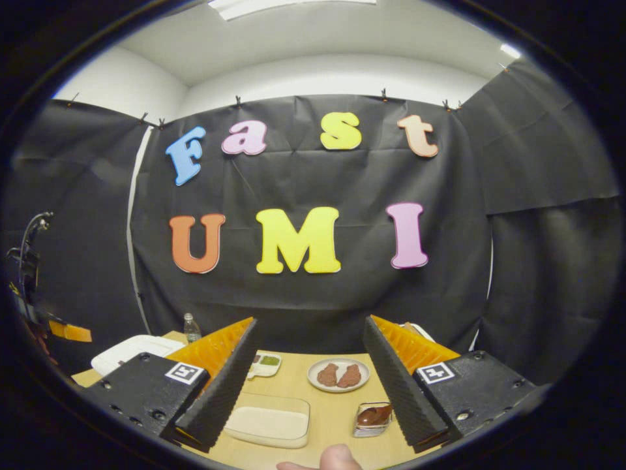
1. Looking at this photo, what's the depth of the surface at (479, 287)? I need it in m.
0.739 m, roughly.
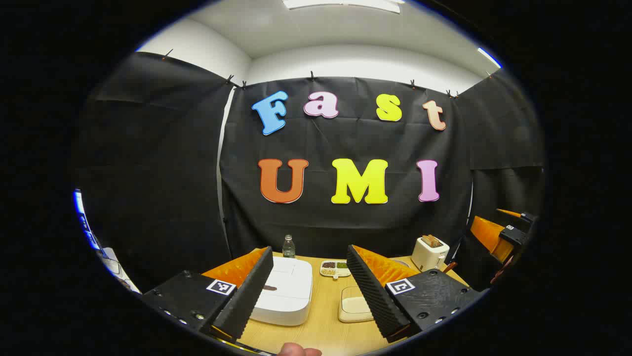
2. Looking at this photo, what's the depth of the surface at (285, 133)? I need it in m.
0.915 m, roughly.
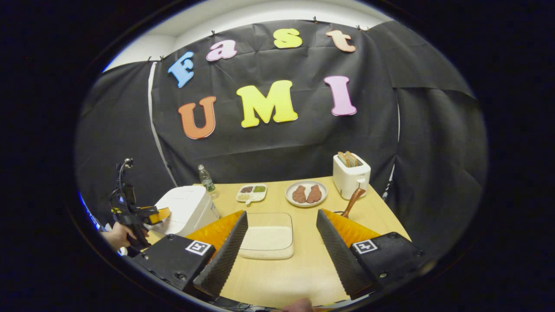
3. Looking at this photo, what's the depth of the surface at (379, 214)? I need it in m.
0.416 m, roughly.
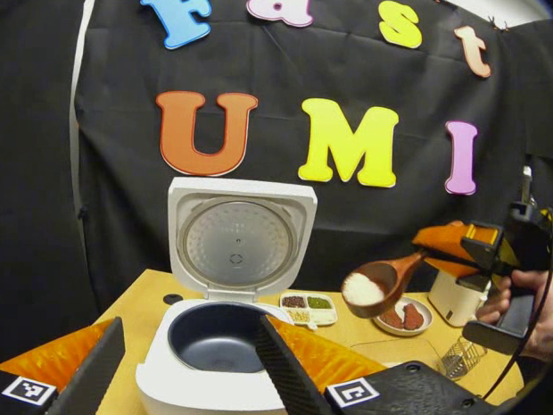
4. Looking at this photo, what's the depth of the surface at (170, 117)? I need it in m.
0.769 m, roughly.
